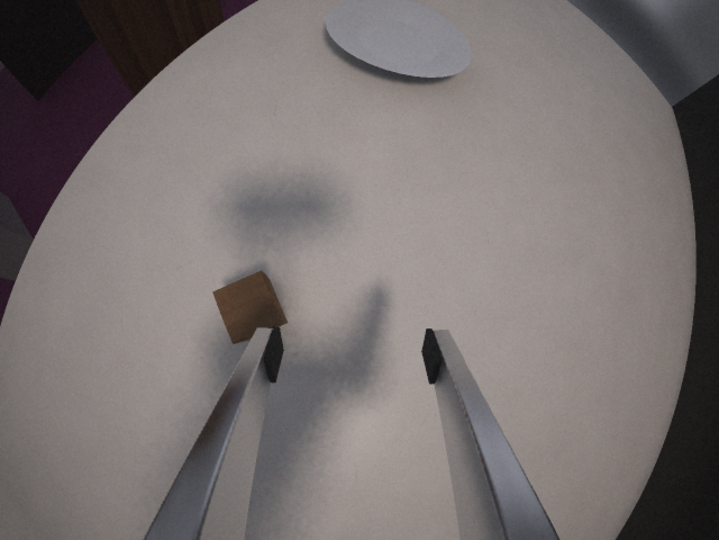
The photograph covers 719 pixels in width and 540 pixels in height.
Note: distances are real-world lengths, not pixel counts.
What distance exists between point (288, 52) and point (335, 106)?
3.26 inches

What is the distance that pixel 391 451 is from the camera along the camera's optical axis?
0.173m

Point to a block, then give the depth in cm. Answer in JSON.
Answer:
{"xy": [248, 306], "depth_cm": 14.8}

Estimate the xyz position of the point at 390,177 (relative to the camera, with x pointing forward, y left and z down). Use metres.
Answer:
(0.207, -0.022, -0.066)

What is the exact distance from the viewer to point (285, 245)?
0.187 m

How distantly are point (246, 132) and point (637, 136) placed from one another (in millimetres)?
554

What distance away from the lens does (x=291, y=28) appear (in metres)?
0.225

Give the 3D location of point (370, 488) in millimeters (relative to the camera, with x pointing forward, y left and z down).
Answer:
(166, -7, 148)

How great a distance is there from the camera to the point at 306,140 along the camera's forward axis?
203 millimetres

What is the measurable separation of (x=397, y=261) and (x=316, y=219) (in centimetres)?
6.0

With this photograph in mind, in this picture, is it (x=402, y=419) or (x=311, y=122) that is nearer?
(x=402, y=419)

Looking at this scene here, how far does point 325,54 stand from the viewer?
8.77 inches

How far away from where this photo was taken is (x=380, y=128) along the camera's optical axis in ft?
0.703

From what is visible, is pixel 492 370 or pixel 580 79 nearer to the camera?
pixel 492 370

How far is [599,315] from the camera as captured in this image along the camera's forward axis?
21.9cm

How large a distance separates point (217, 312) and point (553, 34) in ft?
1.971

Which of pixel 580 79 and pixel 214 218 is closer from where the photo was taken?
pixel 214 218

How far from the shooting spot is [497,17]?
288 mm

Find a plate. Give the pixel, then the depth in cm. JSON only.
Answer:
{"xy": [399, 37], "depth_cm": 23.6}
